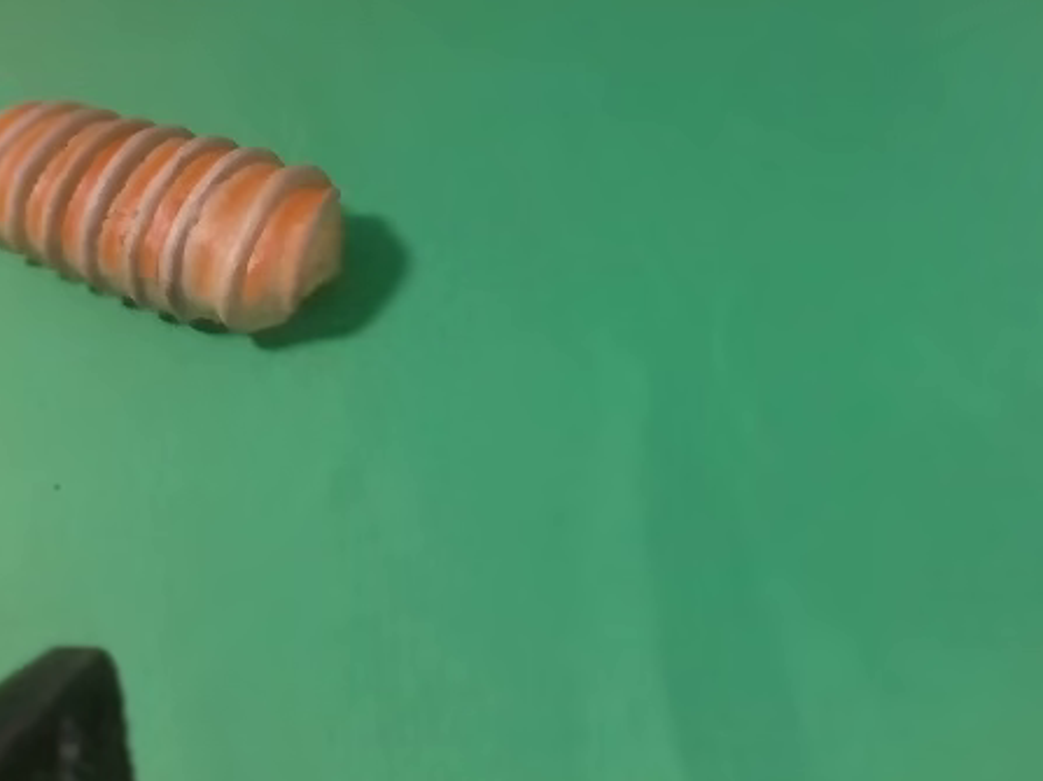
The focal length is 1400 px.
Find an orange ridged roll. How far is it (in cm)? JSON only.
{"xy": [192, 227], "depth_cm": 44.3}
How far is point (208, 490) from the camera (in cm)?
42.7
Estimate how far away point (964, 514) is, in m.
0.39
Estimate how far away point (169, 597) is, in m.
0.40
